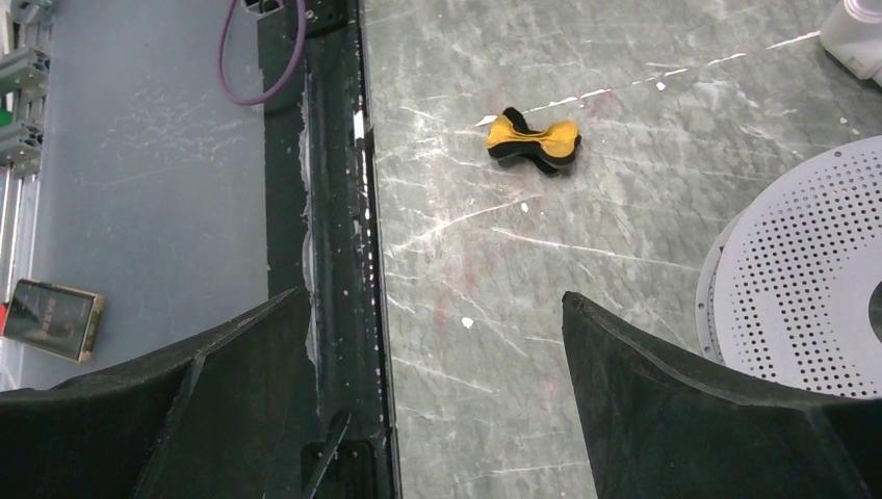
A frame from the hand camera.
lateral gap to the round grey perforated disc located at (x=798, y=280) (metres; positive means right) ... +0.199
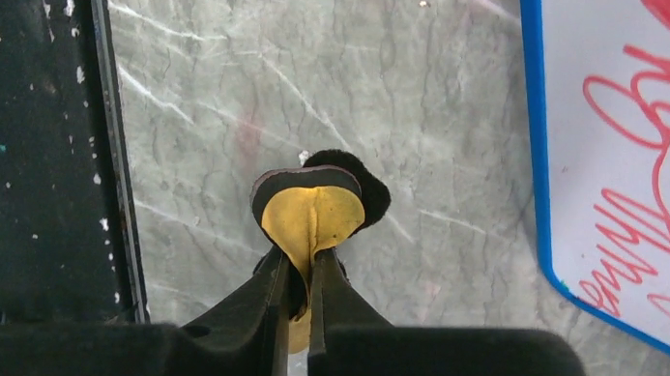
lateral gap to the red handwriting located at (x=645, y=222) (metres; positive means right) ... +0.108
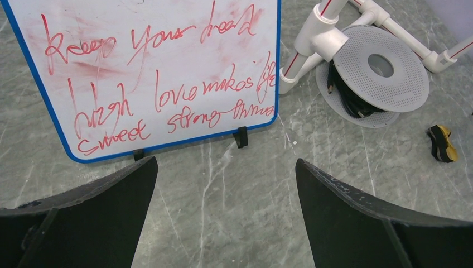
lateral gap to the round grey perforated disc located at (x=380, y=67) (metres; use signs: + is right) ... +0.275
